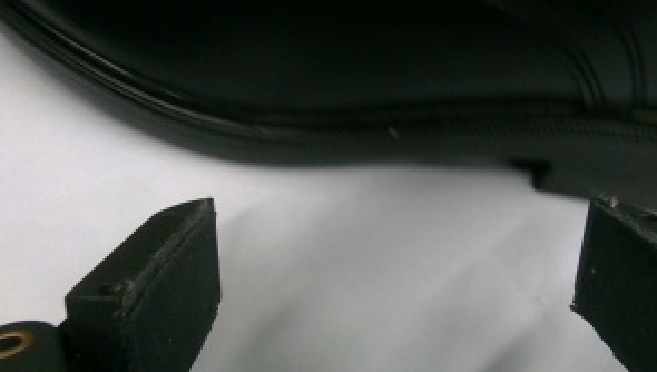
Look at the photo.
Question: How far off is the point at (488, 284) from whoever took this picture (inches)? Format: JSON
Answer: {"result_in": 5.2}

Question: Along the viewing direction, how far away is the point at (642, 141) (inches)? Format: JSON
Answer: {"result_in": 3.8}

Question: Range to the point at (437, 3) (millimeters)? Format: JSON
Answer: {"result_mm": 110}

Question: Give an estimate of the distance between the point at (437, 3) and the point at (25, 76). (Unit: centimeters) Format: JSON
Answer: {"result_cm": 14.3}

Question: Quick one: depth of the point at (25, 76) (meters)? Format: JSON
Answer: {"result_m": 0.172}

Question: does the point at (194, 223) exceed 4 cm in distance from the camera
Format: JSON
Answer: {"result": true}

